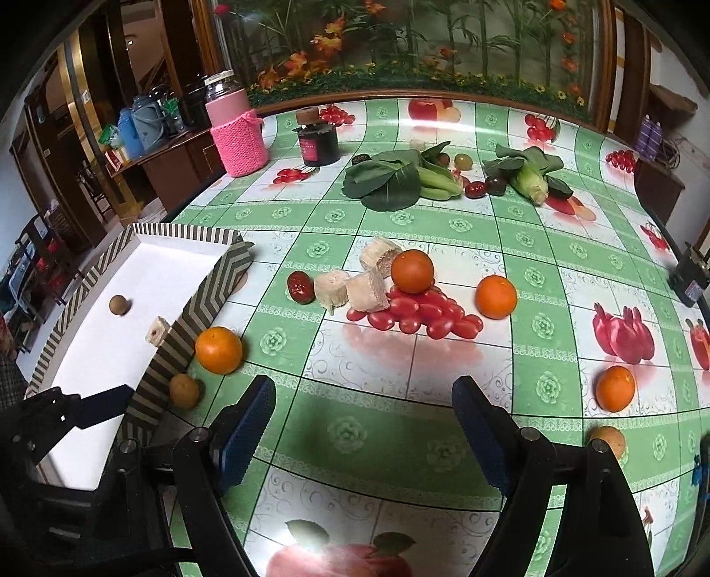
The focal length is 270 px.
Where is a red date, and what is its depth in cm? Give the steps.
Location: (298, 287)
Edge pixels: (298, 270), (303, 304)
Apparent size = √((303 - 298)² + (304 - 270)²) = 34 px
Physical size ≈ 2.7 cm
Depth = focal length × physical size / apparent size = 270 × 2.7 / 34 = 21.4 cm
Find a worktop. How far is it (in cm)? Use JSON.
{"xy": [443, 213], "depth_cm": 26.1}
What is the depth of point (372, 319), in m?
0.192
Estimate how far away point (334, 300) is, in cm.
19.4
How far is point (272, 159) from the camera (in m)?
0.418
